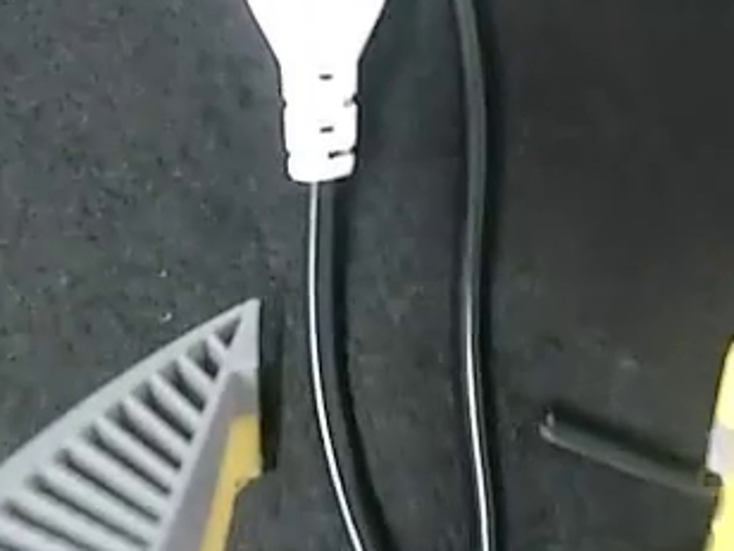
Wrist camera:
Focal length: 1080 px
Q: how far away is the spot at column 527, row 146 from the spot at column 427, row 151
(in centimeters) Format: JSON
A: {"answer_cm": 1.4}
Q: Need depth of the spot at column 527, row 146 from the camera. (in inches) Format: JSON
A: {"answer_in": 5.8}
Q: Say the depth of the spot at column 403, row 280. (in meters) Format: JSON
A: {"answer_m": 0.152}
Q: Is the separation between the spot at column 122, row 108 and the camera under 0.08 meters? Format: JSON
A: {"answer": false}
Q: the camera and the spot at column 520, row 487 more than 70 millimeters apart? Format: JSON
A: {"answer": true}
